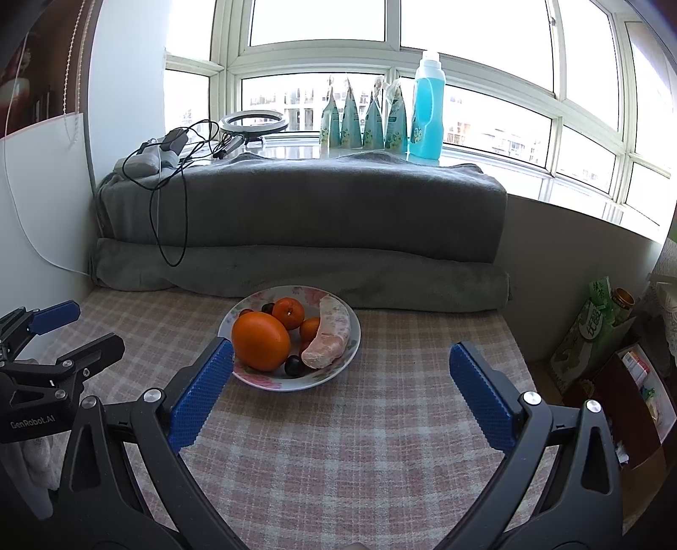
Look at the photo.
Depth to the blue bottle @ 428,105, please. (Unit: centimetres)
Roughly 53.9 centimetres.
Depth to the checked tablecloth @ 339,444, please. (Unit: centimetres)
Roughly 21.5 centimetres.
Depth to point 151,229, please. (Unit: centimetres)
Roughly 41.8 centimetres.
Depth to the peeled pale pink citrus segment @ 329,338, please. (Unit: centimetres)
Roughly 28.2 centimetres.
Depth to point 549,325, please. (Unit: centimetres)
Roughly 47.9 centimetres.
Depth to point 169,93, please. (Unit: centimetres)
Roughly 60.5 centimetres.
